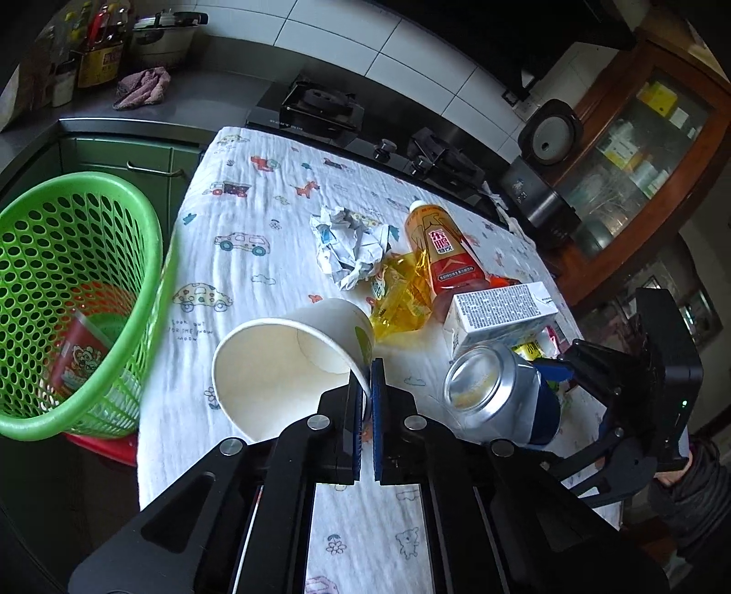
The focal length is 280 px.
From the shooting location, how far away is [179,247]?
20.8 cm

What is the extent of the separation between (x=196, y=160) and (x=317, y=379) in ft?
1.546

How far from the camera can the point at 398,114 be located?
0.859 metres

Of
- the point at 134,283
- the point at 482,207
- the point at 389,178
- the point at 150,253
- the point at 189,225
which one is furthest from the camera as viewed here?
the point at 482,207

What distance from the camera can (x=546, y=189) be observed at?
2.350 feet

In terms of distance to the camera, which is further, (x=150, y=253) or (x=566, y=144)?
(x=566, y=144)

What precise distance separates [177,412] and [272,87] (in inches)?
32.83

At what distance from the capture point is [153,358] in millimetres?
147

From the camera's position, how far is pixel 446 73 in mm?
742

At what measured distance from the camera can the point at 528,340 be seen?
0.274 metres

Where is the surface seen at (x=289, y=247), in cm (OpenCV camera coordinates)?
(-7.7, -4.6, 26.7)

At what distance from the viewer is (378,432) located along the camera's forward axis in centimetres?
7.8

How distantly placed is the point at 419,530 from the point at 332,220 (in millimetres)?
259

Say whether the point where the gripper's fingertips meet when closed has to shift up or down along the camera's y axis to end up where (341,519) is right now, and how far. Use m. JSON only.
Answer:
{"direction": "down", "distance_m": 0.114}

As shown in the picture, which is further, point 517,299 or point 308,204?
point 308,204

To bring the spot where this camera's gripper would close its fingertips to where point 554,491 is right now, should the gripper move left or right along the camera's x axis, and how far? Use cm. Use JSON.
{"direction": "right", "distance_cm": 4.4}

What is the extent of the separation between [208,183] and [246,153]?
9.3 centimetres

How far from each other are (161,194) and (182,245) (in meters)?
0.370

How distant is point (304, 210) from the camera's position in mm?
316

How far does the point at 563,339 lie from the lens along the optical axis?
310mm

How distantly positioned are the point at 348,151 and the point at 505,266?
387 mm

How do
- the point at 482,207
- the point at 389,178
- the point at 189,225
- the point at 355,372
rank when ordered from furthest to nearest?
the point at 482,207 → the point at 389,178 → the point at 189,225 → the point at 355,372

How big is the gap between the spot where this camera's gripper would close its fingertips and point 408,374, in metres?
0.124

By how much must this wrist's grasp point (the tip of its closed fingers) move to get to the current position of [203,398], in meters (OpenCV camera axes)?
(-0.106, 0.032, 0.021)

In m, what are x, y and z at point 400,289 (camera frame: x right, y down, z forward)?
(0.026, -0.004, 0.223)

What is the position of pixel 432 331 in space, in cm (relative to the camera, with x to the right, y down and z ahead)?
(6.8, 3.8, 29.3)

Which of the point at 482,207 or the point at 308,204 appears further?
the point at 482,207
